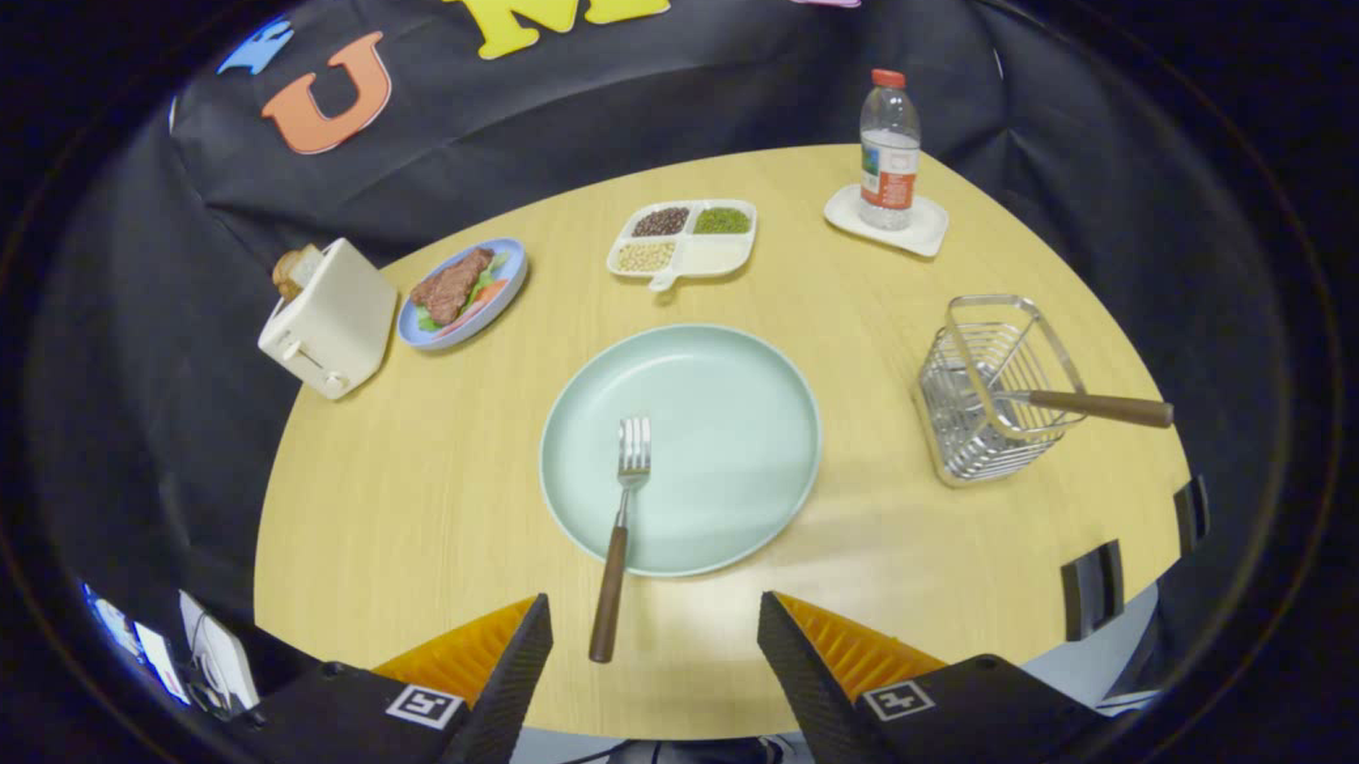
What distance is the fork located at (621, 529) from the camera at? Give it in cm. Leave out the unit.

25.5

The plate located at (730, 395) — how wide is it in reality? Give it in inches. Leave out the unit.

8.0

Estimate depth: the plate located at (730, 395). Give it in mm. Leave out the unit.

316

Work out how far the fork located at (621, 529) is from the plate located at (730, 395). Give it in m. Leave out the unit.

0.139

